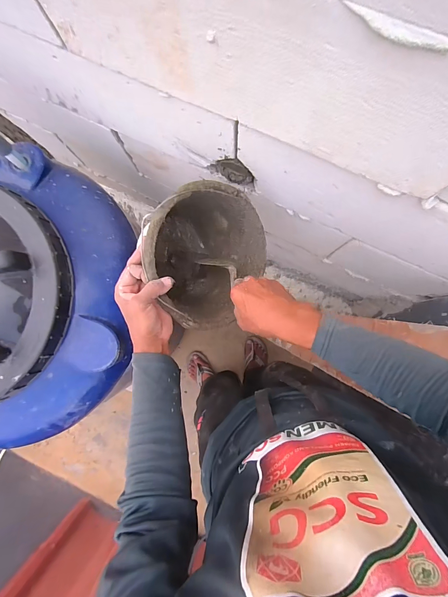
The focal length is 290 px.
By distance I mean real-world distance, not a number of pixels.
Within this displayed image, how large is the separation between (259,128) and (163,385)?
15.57 inches

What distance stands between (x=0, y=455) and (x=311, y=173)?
4.203ft

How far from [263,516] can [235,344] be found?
1.131m

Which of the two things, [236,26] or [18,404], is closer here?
[236,26]

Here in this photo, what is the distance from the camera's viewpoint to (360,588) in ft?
0.587

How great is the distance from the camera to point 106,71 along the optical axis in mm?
468

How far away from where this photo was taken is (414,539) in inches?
7.75

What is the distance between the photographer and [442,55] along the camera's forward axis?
24.1cm

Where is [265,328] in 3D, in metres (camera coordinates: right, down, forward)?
(0.057, 0.041, 0.398)

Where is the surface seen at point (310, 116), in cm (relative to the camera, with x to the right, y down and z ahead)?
(10.7, -22.5, 36.2)

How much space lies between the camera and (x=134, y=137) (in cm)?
64.6

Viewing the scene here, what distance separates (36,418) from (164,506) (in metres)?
0.373

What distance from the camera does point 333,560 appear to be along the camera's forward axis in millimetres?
200

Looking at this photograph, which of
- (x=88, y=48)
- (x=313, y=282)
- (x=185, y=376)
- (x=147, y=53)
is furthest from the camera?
(x=185, y=376)

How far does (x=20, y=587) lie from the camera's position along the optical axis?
2.846 ft

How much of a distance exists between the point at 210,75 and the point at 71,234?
1.238 ft

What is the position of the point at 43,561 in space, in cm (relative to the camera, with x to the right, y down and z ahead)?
(-58.9, 86.1, 95.9)

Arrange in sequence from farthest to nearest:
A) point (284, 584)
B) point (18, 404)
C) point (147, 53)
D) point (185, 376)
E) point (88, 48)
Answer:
1. point (185, 376)
2. point (18, 404)
3. point (88, 48)
4. point (147, 53)
5. point (284, 584)

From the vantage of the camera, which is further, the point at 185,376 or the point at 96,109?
the point at 185,376

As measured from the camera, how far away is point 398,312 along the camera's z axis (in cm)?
84.8

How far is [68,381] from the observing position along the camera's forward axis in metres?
0.569

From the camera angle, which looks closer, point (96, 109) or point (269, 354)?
point (96, 109)

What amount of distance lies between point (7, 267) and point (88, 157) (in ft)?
2.072
